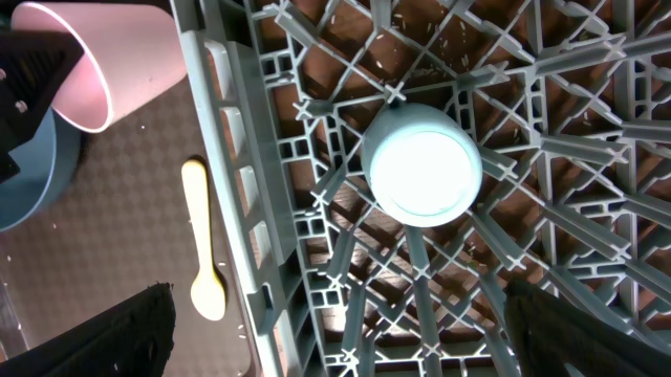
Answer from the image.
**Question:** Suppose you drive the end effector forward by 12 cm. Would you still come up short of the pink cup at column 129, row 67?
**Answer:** yes

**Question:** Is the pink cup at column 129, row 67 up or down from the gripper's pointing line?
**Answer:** It's up.

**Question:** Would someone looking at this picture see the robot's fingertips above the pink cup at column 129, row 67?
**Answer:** No.

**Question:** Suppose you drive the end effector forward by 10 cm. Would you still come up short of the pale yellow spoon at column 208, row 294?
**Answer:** yes

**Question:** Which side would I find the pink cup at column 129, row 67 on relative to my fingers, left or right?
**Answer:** For the pink cup at column 129, row 67, it's left.

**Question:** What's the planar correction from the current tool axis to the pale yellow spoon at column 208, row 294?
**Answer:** It's 12.1 cm left and 15.9 cm down.

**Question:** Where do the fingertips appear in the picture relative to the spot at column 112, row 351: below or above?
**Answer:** In the picture, the fingertips are above the spot at column 112, row 351.

